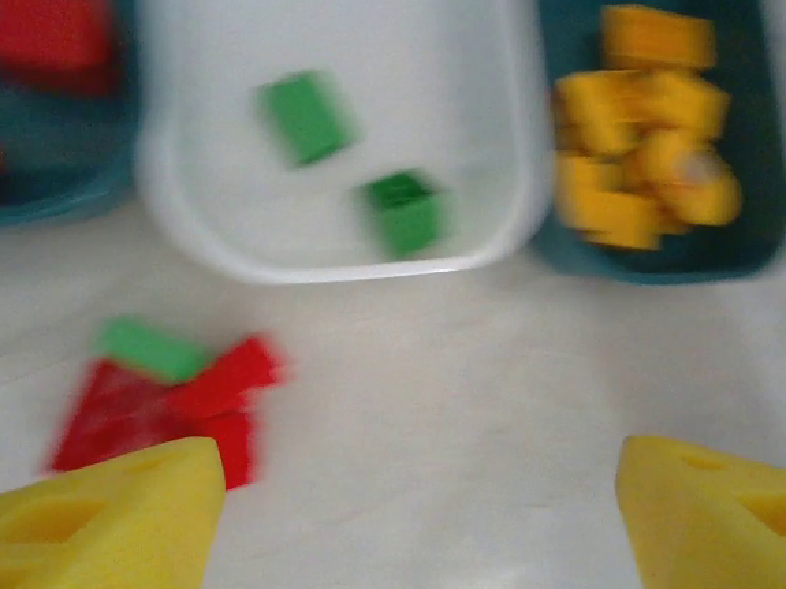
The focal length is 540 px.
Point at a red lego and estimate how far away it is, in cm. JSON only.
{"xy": [250, 366], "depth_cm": 22.8}
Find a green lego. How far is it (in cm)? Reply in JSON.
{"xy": [405, 205], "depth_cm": 26.0}
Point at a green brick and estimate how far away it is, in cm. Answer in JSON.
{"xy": [171, 360], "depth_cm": 21.9}
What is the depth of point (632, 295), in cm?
33.2
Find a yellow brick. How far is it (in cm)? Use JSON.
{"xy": [645, 36], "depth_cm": 33.0}
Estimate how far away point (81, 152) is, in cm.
24.3
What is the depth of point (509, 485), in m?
0.291
